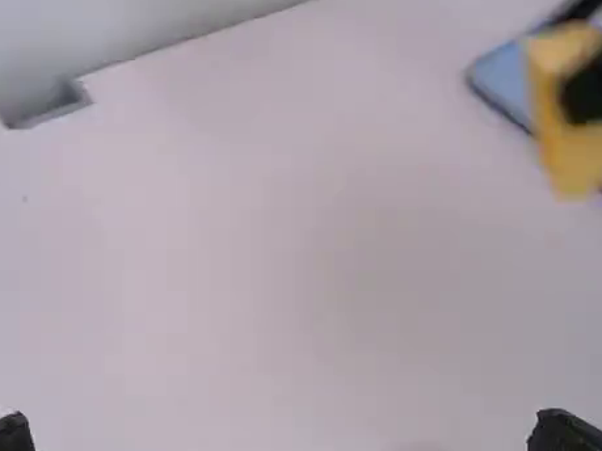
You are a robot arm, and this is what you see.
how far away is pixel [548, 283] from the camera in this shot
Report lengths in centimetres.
Approximately 39.3 centimetres.

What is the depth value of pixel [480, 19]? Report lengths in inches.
Approximately 24.4 inches.

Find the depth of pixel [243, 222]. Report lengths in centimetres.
Approximately 35.6 centimetres.

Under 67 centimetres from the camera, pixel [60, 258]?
Yes.

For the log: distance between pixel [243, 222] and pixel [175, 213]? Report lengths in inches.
Approximately 1.8 inches.

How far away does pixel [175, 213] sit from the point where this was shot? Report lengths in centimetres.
Approximately 34.6 centimetres.

